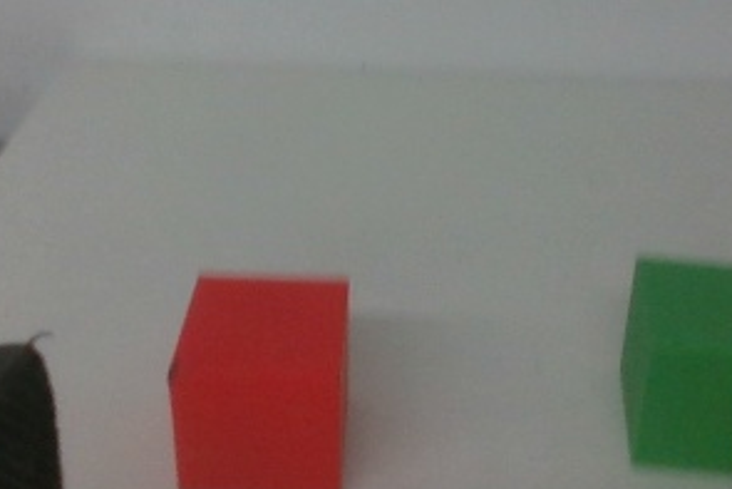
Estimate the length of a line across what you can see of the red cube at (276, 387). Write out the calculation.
Physical span ≈ 5.4 cm
Edges: (169, 384), (345, 389)
Span in the image = √((345 − 169)² + (389 − 384)²) = 176 px
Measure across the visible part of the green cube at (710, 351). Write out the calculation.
Physical span ≈ 7.1 cm
Edges: (700, 469), (719, 264)
Span in the image = √((719 − 700)² + (469 − 264)²) = 206 px
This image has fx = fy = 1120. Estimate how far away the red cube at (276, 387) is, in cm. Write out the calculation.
Distance from the camera = focal length × physical span / span in the image = 1120 × 5.4 / 176 = 34.4 cm
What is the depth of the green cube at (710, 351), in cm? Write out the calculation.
Distance from the camera = focal length × physical span / span in the image = 1120 × 7.1 / 206 = 38.6 cm
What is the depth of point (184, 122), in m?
0.608
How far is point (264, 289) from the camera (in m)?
0.382
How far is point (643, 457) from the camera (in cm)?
38.5
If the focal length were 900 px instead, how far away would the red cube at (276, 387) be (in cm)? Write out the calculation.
Distance from the camera = focal length × physical span / span in the image = 900 × 5.4 / 176 = 27.6 cm
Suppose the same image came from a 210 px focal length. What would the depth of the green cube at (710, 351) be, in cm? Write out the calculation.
Distance from the camera = focal length × physical span / span in the image = 210 × 7.1 / 206 = 7.2 cm
